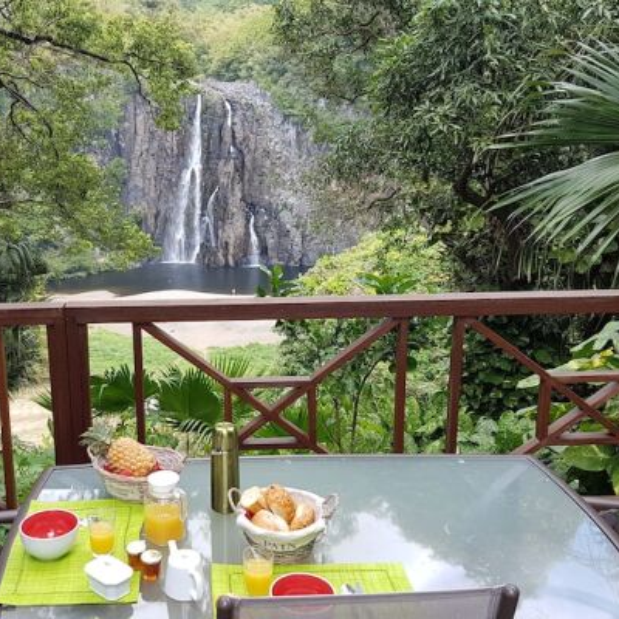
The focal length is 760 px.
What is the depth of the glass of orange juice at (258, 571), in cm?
121.4
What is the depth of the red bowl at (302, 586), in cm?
121.3
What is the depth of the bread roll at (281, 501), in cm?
133.7
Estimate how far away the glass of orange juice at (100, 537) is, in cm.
135.4
